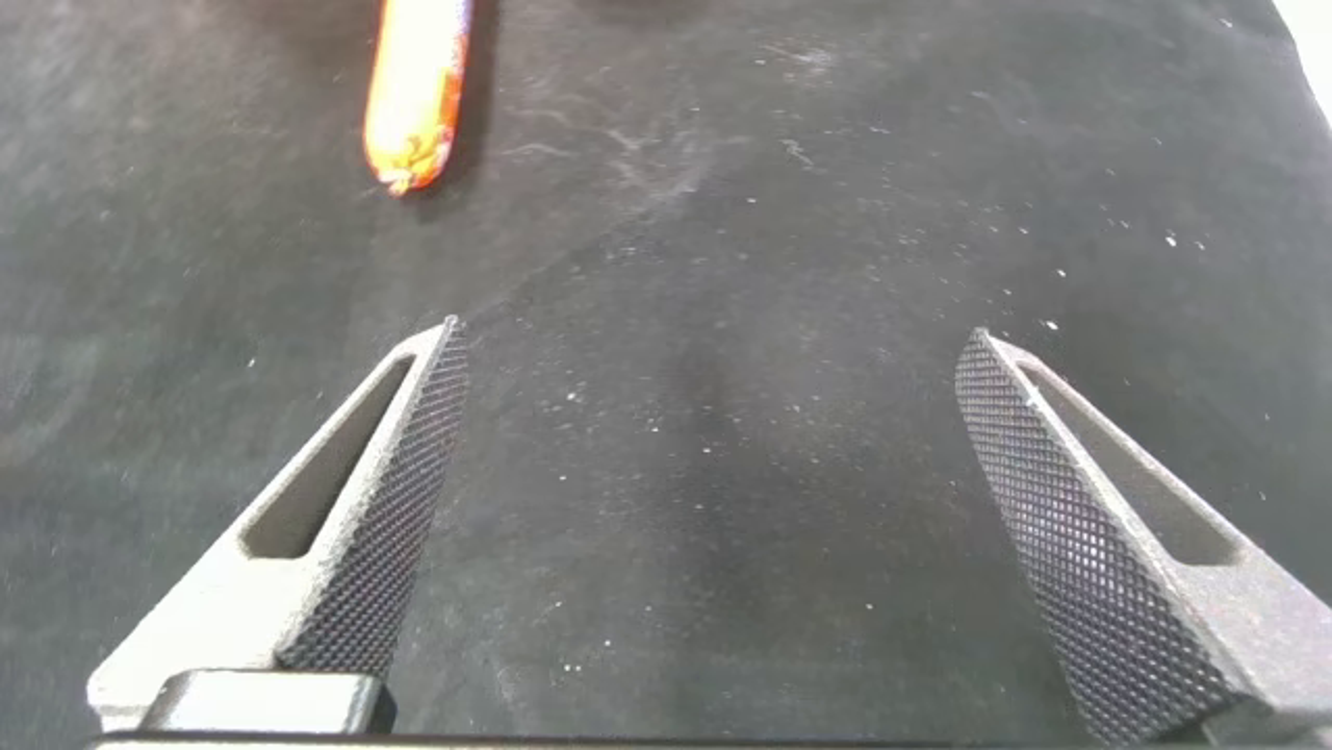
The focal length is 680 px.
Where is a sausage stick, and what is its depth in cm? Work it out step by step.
Position in the image: (417, 92)
Edge pixels: (368, 88), (461, 101)
Size in pixels = √((461 − 368)² + (101 − 88)²) = 94 px
Physical size ≈ 3.1 cm
Depth = focal length × physical size / size in pixels = 680 × 3.1 / 94 = 22.4 cm
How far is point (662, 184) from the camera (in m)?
0.242
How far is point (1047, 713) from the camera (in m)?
0.182
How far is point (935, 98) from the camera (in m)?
0.256
